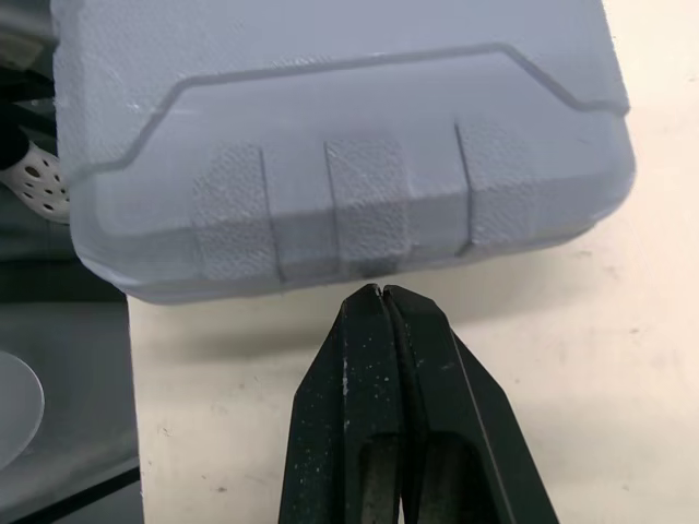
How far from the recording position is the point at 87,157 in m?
0.074

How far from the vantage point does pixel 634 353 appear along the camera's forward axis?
11.4 cm

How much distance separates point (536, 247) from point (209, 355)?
0.274 feet

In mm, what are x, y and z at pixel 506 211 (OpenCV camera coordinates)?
(28, -10, 77)

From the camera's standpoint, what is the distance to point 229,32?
75 mm

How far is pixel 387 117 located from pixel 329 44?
17mm

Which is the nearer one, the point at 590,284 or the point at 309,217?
the point at 309,217

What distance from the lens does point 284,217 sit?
0.073 meters

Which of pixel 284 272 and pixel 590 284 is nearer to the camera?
pixel 284 272

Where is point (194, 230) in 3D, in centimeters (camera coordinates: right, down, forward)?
(-2.7, -0.6, 7.3)

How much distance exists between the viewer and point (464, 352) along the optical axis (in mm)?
68

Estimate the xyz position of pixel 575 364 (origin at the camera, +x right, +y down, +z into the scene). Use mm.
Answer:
(60, 26, 113)

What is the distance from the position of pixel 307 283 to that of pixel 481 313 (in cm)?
5.2

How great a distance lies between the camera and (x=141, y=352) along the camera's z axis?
11.1 cm

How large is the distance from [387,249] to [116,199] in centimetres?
4.8

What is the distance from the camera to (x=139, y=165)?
7.4 centimetres

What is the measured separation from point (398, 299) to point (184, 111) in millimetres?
50

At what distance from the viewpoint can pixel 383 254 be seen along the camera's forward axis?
0.078 meters

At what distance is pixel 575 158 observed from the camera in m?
0.076

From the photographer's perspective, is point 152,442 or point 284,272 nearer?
point 284,272

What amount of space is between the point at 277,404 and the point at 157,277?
5.0cm
